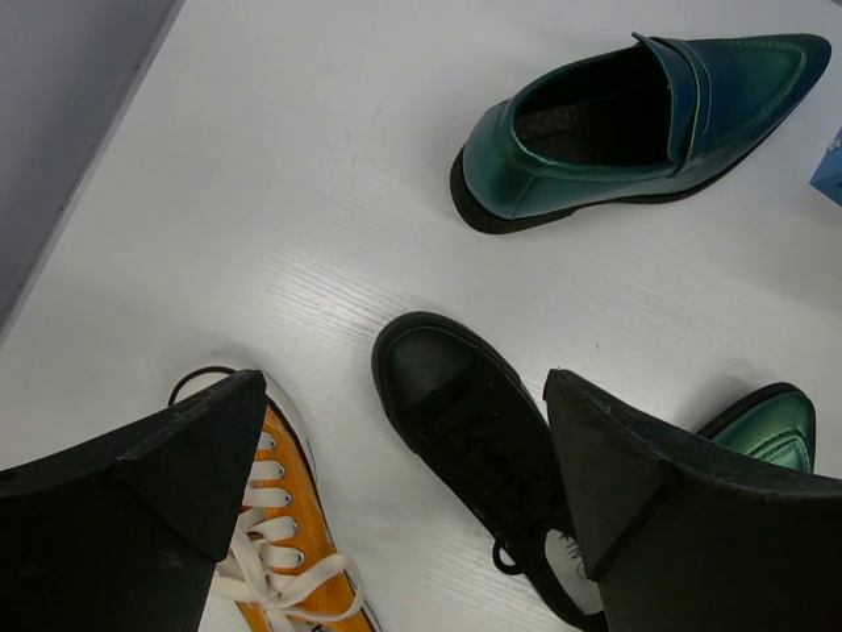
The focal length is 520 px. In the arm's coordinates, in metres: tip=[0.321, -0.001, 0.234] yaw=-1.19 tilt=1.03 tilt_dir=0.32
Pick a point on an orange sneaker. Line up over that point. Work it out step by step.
Orange sneaker: at (283, 528)
Spot straight below the gripper: (383, 387)
Offset right in the image ≈ -0.057 m
Offset up in the image ≈ -0.081 m
Image right, in the arm's axes = (cos(yaw), sin(yaw)) = (cos(-1.19), sin(-1.19)) = (0.372, -0.928)
Image up, in the arm's axes = (-sin(yaw), cos(yaw)) = (0.928, 0.372)
Move = offset right × image right + offset up × image up = -0.057 × (0.372, -0.928) + (-0.081) × (0.928, 0.372) = (-0.096, 0.023) m
Goal = tip + move = (0.321, -0.001) + (-0.096, 0.023) = (0.225, 0.022) m
Length of the move = √((-0.096)² + 0.023²) = 0.099 m
Lined up to begin with (within 0.02 m)? 0.099 ≥ 0.02, so no
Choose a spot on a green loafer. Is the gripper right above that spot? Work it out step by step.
Green loafer: at (632, 125)
Spot straight below the gripper: (383, 387)
Offset right in the image ≈ 0.168 m
Offset up in the image ≈ 0.177 m
Image right, in the arm's axes = (cos(yaw), sin(yaw)) = (cos(-1.19), sin(-1.19)) = (0.372, -0.928)
Image up, in the arm's axes = (-sin(yaw), cos(yaw)) = (0.928, 0.372)
Move = offset right × image right + offset up × image up = 0.168 × (0.372, -0.928) + 0.177 × (0.928, 0.372) = (0.227, -0.090) m
Goal = tip + move = (0.321, -0.001) + (0.227, -0.090) = (0.548, -0.091) m
Length of the move = √(0.227² + (-0.090)²) = 0.244 m
Lined up (within 0.02 m)? 0.244 ≥ 0.02, so no
